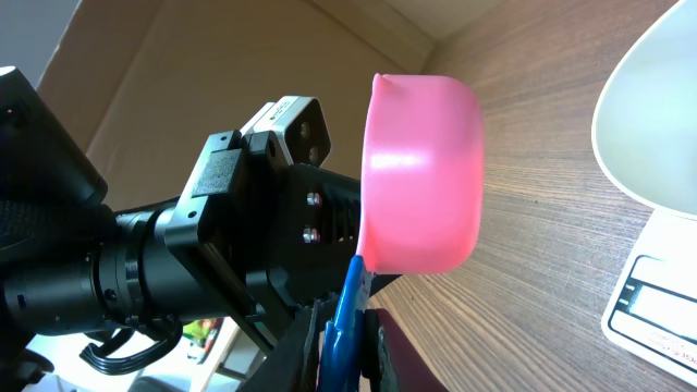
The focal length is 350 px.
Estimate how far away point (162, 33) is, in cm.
77.3
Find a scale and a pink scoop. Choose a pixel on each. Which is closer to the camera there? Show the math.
Scale: at (645, 119), depth ≈ 22.1 cm
Pink scoop: at (422, 174), depth ≈ 10.5 cm
Compare the depths: 10.5 < 22.1
Answer: pink scoop
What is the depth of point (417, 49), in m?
0.901
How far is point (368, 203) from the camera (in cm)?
11.1
